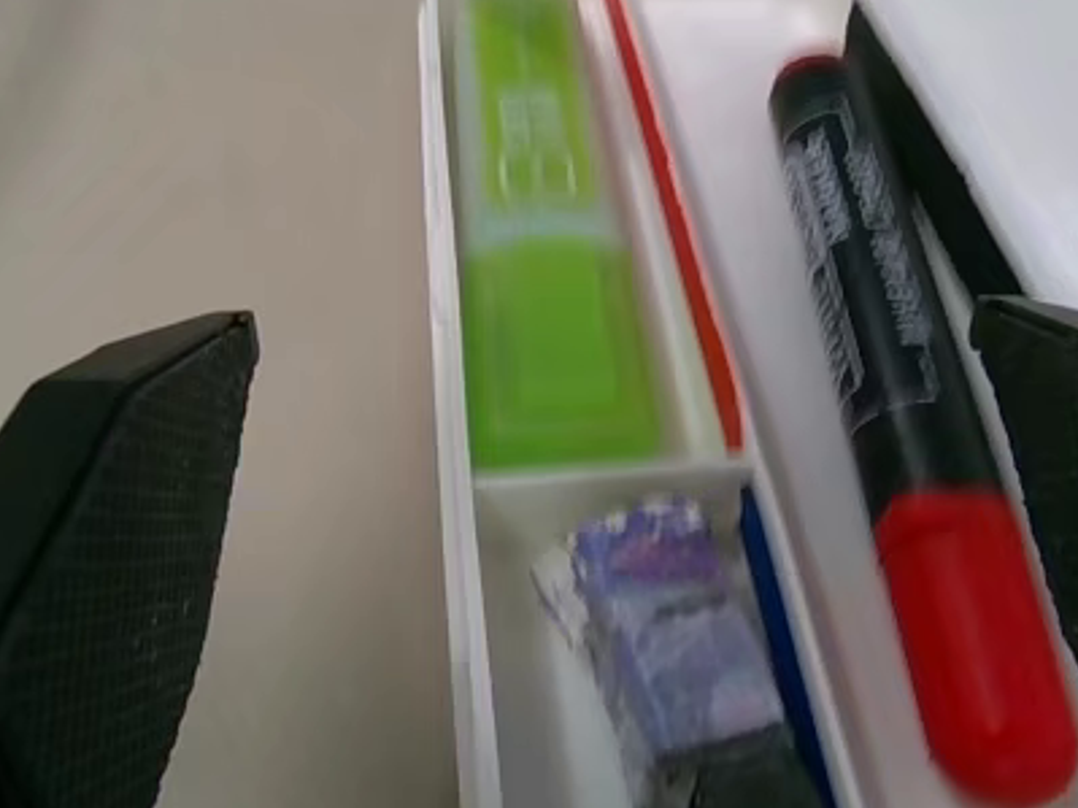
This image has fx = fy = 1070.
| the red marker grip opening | 2 centimeters |
